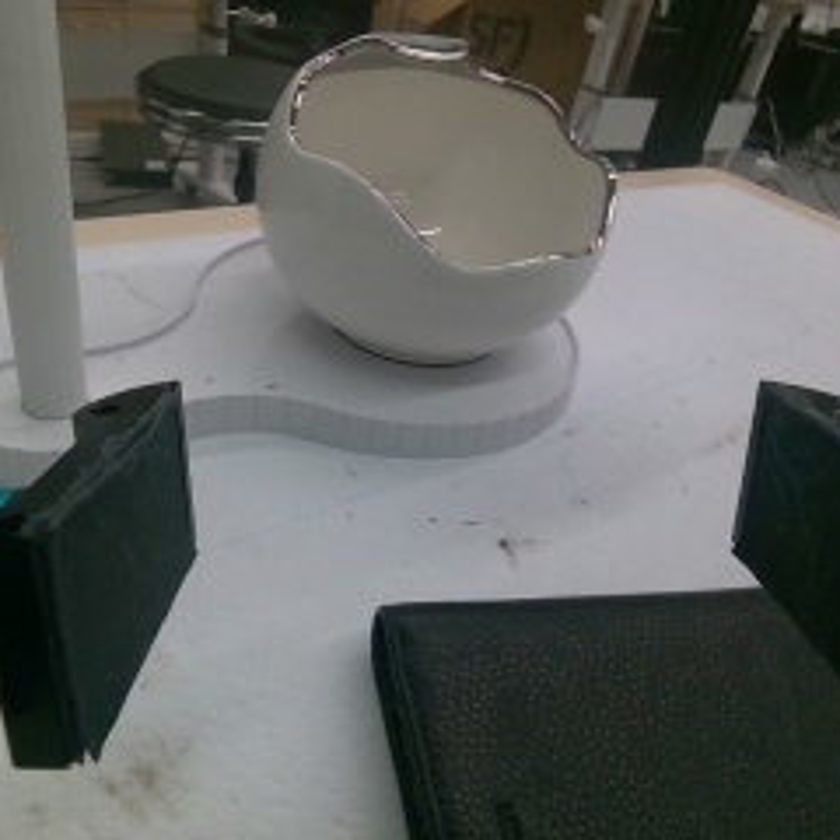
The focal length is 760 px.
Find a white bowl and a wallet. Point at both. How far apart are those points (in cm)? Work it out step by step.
White bowl: at (439, 201), depth: about 34.6 cm
Wallet: at (624, 715), depth: about 18.1 cm
Offset in the image plane: about 17.4 cm
Depth offset = 34.6 - 18.1 = 16.5 cm
Straight-line distance = sqrt(offset in the image plane^2 + depth offset^2) = sqrt(17.4^2 + 16.5^2) = 24.0 cm
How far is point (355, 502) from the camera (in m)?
0.25
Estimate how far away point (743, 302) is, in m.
0.46
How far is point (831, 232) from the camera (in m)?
0.62
